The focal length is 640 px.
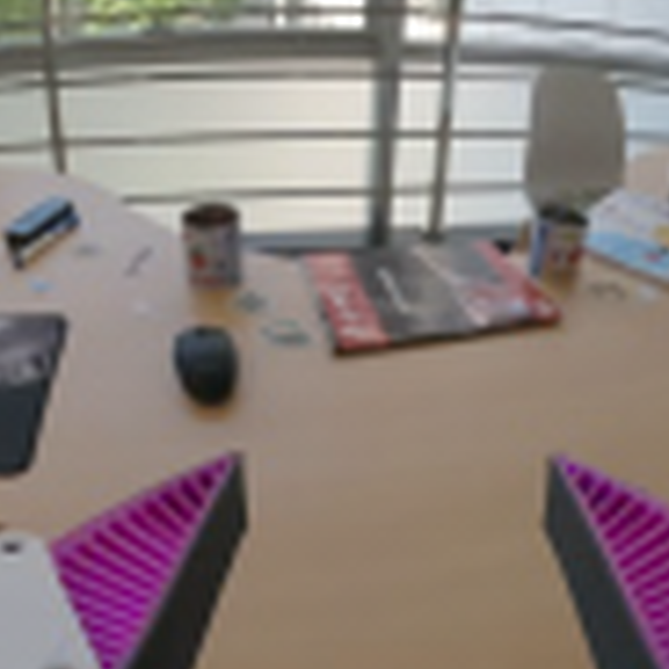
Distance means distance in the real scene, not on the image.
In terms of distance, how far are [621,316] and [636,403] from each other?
0.547 feet

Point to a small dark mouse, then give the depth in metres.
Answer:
[207, 367], 0.598 metres

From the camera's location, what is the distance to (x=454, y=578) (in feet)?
1.481

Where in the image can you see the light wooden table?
(381, 512)

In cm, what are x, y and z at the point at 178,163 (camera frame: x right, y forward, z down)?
(-53.4, 204.1, -55.7)

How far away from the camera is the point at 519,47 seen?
6.401ft

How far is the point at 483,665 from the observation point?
1.274 feet

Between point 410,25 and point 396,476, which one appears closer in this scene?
point 396,476

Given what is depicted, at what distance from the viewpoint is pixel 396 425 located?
1.922 ft

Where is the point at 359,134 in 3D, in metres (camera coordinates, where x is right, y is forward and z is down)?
(0.081, 2.073, -0.671)

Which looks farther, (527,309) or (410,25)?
(410,25)

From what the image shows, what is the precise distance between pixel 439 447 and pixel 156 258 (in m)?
0.466

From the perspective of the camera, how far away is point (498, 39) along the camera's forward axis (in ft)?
6.381

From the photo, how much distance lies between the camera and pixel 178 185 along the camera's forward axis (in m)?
2.086

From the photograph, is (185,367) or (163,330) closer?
(185,367)

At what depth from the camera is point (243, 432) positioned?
0.575 m

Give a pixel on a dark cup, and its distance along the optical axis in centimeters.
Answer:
(214, 250), 73.5 centimeters

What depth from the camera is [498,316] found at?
2.360 ft

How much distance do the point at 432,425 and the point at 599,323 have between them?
28.1cm

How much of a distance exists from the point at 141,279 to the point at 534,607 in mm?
587
